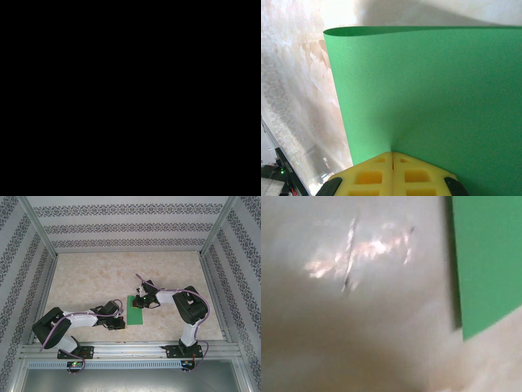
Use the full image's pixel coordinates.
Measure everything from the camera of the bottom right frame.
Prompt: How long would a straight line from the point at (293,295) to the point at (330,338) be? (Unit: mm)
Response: 12

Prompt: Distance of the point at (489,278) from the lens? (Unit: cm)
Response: 9.2

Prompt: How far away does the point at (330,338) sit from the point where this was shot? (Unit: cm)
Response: 7.2

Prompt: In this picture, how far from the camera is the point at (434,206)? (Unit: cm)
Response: 7.4

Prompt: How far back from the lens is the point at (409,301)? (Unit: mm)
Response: 80

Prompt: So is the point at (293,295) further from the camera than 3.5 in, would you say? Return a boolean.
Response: False

